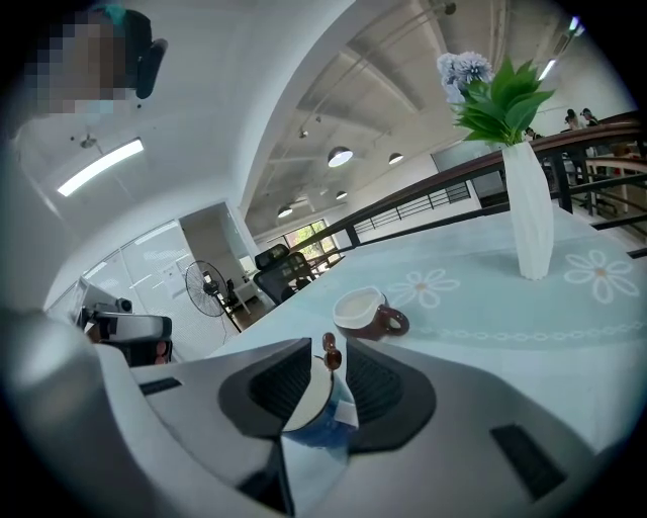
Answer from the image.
What's the camera depth reading for the point at (310, 279)?
A: 1.0 feet
B: 2.2 feet
C: 4.8 feet

C

Please tell me the depth of the point at (302, 221) as seen from the camera.
A: 96.9 feet
B: 33.5 feet
C: 19.7 feet
D: 57.0 feet

C

Need depth of the brown-handled cup located at (365, 312) from the camera.
A: 1.0 feet
B: 0.7 feet
C: 1.5 feet
D: 2.2 feet

B

